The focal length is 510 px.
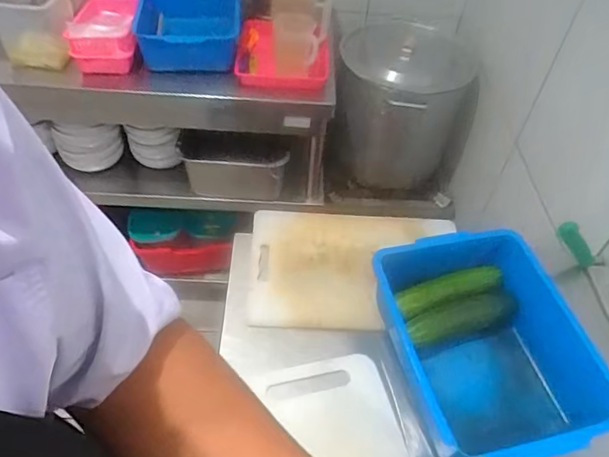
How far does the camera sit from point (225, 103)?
112.6 cm

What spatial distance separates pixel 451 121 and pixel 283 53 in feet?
1.603

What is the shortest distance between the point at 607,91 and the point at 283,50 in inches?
30.86

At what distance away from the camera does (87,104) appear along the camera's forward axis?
1151 mm

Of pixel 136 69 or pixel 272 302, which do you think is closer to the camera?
pixel 272 302

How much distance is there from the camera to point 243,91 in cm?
111.9

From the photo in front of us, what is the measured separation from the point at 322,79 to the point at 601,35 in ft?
2.044

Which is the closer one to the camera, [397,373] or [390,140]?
[397,373]

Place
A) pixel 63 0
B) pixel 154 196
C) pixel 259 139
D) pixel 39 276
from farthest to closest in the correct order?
pixel 154 196 > pixel 259 139 > pixel 63 0 > pixel 39 276

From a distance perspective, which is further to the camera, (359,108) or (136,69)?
(359,108)

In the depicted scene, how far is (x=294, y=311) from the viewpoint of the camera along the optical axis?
2.456 ft

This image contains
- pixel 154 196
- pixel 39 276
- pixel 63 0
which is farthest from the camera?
pixel 154 196

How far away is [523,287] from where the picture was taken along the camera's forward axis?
0.750m

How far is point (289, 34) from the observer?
1114mm

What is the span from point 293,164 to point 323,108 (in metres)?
0.165

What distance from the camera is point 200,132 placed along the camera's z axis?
1194mm

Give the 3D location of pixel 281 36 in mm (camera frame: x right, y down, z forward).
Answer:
(-51, -429, 1129)

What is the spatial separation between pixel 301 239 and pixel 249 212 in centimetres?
59.7

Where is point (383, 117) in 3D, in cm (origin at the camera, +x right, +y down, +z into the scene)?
(20.5, -29.0, 131.8)

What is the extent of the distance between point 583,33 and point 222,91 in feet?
2.640

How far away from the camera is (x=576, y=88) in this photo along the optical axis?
122.1cm

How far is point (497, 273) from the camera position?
751 mm

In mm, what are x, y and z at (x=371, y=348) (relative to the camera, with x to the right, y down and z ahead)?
(95, 169, 713)
